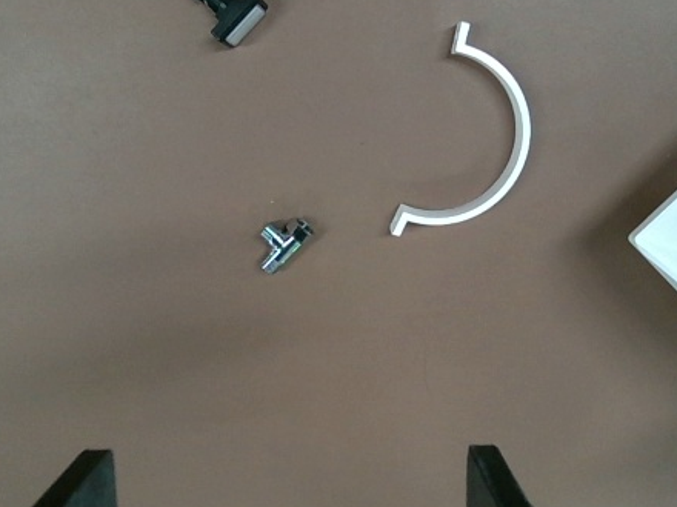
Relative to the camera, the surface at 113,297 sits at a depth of 58 cm.
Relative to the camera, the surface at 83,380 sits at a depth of 61 cm.
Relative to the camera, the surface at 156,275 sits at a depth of 58 cm.
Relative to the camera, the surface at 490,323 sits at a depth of 59 cm.
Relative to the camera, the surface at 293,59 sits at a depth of 52 cm.
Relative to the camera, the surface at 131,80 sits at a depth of 53 cm.
